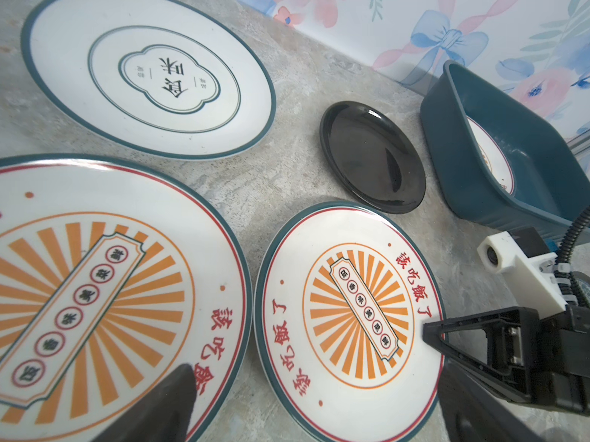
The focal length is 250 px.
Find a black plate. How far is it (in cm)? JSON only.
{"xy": [372, 156], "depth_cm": 31.6}
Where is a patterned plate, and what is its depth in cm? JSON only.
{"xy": [346, 294], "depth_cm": 22.4}
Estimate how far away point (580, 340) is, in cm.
16.7
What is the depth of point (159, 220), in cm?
17.3
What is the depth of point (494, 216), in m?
0.327
